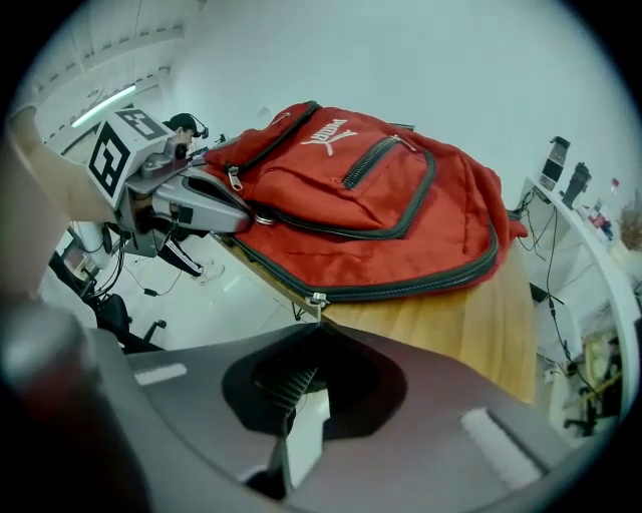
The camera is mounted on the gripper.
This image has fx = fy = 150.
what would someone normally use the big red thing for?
carrying belongings on your back
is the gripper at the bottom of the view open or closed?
it looks closed, or nearly so
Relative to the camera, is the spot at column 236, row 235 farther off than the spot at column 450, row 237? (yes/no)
Yes.
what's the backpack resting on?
it's lying on a light wooden tabletop.
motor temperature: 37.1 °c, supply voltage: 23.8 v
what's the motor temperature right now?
37.1 °c
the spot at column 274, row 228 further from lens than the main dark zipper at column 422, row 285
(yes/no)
Yes.
